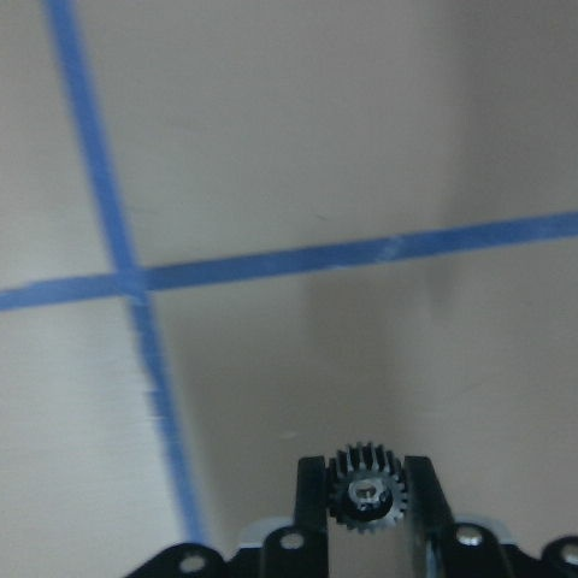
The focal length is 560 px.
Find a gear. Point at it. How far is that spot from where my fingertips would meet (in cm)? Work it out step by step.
Where the fingertips would meet: pixel (364, 491), depth ≈ 16.0 cm
Gear: pixel (367, 499), depth ≈ 13.6 cm
Ahead = object depth - fingertip depth = 13.6 - 16.0 = -2.4 cm
Right of the fingertips ≈ -0.1 cm
Down from the fingertips ≈ -0.7 cm
Total distance = sqrt(ahead^2 + right^2 + down^2) = sqrt((-2.4)^2 + (-0.1)^2 + (-0.7)^2) = 2.5 cm
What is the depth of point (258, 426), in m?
0.239
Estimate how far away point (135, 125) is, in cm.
20.9
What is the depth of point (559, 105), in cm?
21.0
